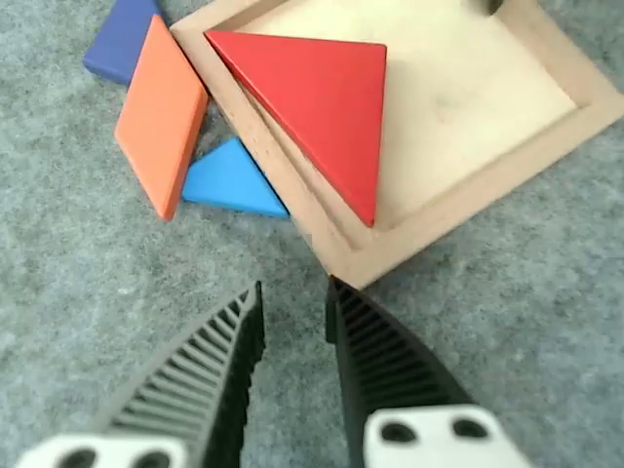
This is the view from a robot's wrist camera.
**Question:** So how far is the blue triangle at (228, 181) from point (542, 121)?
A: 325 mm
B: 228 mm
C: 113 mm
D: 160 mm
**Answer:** C

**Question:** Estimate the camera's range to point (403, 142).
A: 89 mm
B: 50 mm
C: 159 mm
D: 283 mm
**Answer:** C

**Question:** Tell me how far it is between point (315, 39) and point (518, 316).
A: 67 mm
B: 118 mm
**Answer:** B

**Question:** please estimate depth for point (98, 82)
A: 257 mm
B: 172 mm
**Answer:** B

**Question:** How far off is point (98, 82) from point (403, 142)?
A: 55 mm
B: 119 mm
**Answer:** B

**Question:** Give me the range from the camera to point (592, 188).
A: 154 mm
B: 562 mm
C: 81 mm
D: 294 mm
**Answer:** A

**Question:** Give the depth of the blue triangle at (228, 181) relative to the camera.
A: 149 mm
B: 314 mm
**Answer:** A

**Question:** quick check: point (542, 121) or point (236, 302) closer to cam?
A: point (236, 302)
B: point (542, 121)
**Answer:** A

